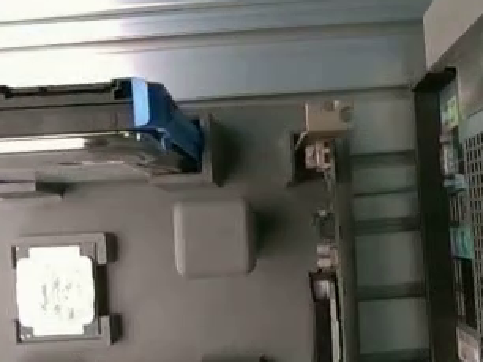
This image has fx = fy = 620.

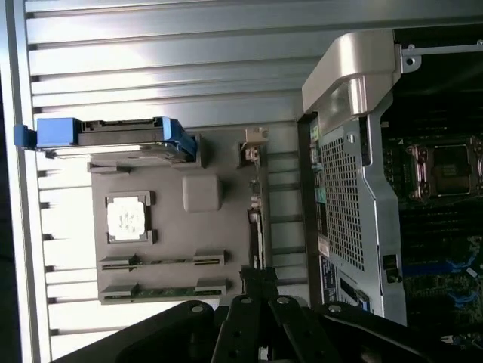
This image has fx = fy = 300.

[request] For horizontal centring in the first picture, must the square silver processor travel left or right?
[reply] Right.
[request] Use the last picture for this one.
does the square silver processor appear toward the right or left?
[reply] Left.
